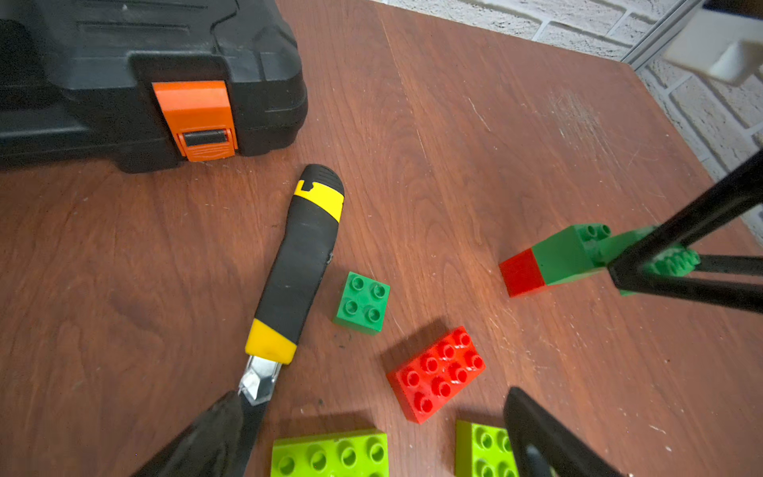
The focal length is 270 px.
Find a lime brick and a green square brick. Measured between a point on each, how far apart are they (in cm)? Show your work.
Lime brick: pixel (330, 454), depth ≈ 14.3 cm
Green square brick: pixel (362, 301), depth ≈ 18.2 cm
Difference in the image plane ≈ 7.1 cm
Depth difference = 18.2 − 14.3 = 3.9 cm
Distance = √(difference in the image plane² + depth difference²) = √(7.1² + 3.9²) = 8.1 cm
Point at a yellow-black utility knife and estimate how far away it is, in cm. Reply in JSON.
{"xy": [297, 265], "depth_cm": 18.0}
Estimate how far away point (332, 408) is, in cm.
16.9
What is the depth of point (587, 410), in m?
0.225
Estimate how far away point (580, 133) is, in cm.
39.6
